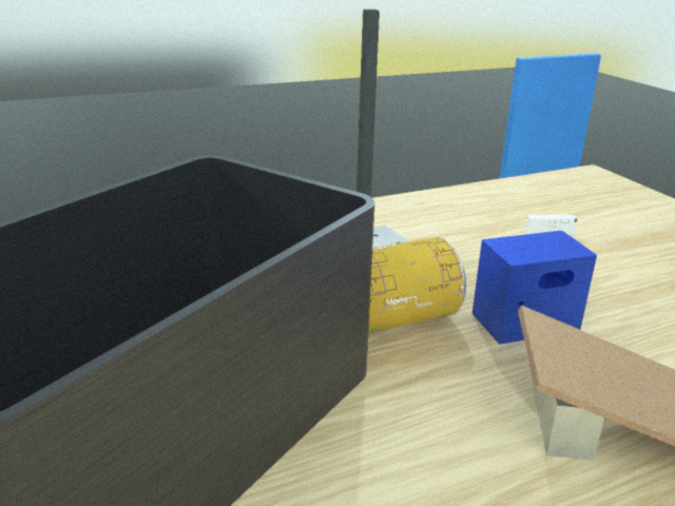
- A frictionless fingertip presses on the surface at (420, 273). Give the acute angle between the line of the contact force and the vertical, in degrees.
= 48
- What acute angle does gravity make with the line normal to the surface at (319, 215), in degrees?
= 90
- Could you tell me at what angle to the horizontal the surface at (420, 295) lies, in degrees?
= 78
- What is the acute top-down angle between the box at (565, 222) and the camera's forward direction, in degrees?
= 87
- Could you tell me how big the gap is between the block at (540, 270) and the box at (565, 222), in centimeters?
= 15.3
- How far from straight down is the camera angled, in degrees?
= 63
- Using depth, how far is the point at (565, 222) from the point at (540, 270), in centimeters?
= 24.8
